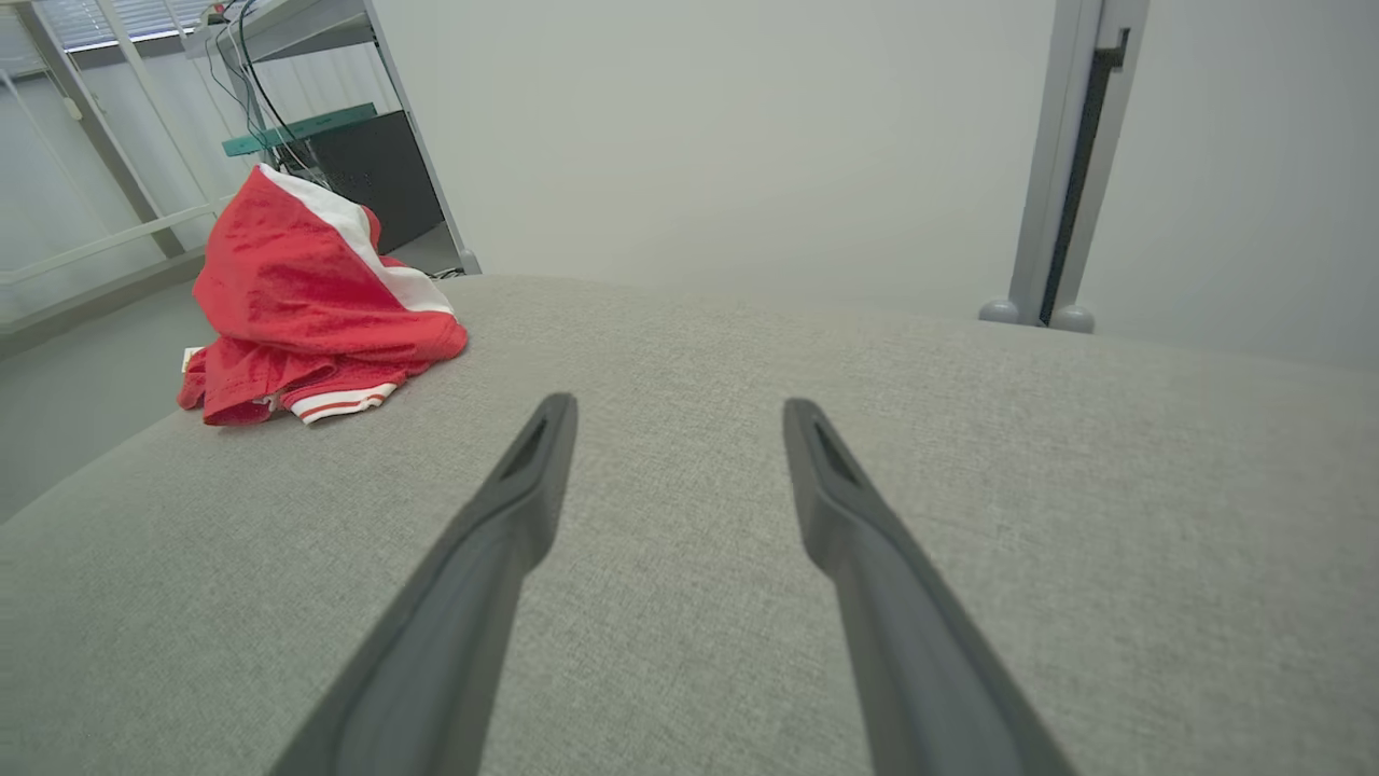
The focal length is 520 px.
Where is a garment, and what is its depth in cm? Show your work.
Position in the image: (301, 301)
Opposite edges: (198, 279), (429, 367)
Size in pixels = sqrt((429 - 198)**2 + (367 - 279)**2) = 247 px
True size ~ 17.0 cm
Depth = focal length * true size / size in pixels = 520 * 17.0 / 247 = 35.8 cm
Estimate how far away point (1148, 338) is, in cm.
50.9
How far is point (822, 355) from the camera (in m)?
0.313
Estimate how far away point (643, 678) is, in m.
0.169
